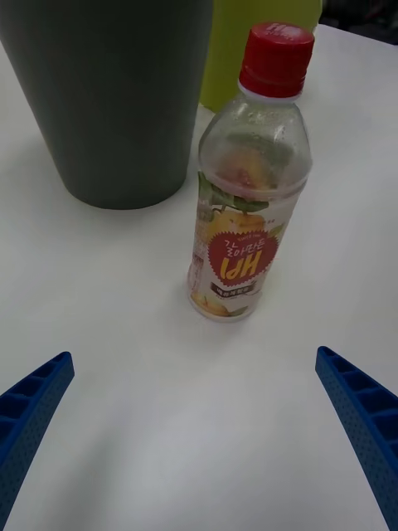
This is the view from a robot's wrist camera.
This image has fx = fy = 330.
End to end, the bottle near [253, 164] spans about 20.7 centimeters.
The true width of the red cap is 3.0 centimeters.
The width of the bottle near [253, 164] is 6.0 centimeters.
